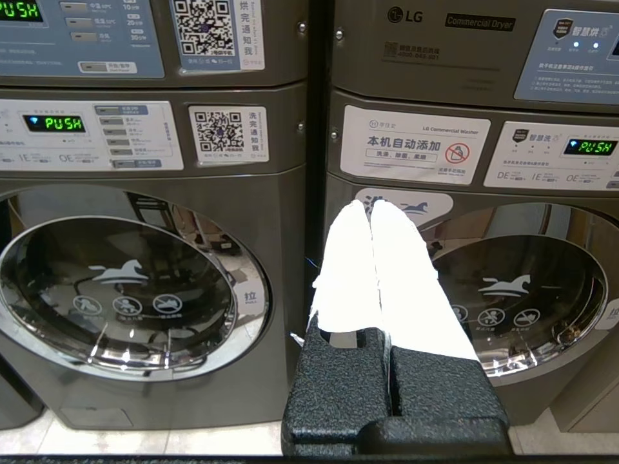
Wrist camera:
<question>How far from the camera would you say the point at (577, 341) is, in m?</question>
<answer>0.87 m</answer>
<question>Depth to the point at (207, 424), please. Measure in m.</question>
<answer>1.19 m</answer>
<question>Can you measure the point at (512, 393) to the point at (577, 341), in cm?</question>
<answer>24 cm</answer>
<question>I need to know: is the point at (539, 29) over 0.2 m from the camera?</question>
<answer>Yes</answer>
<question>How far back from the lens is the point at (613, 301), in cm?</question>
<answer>79 cm</answer>
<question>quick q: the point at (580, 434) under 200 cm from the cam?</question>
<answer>Yes</answer>
